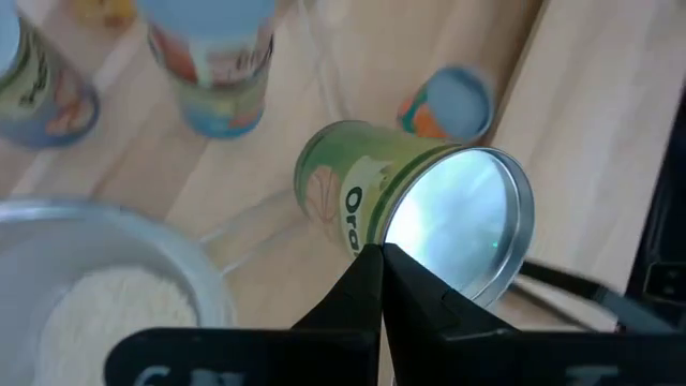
Query: Pixel (263,194) from pixel (248,50), distance (cm)? No need to be exact. Don't use digits.
Result: fourteen centimetres
Query: Pixel (337,63) from pixel (268,30), distance (cm)? No need to be exact. Don't use digits.
Result: sixteen centimetres
Query: Pixel (392,140) from pixel (545,52), distance (cm)? No need to be exact. Don't use digits.
Result: twenty-nine centimetres
Query: Where along the depth axis is pixel (502,268), counting from the camera (cm)? No need to be exact. Don't use digits.
Result: fourteen centimetres
Query: In terms of distance to the camera, which is greater: pixel (392,140) or pixel (545,52)?
Result: pixel (545,52)
Query: how far away is pixel (248,50) from the camera in this shot
[cm] No need to be exact. Don't use digits.
Result: seventeen centimetres
Query: Which of pixel (337,63) or pixel (268,30) is the shorter distance from the camera?
Result: pixel (268,30)
Query: So is pixel (263,194) further from the camera than 40 centimetres, would you say? Write 1 for yes and 0 for no.
Result: 0
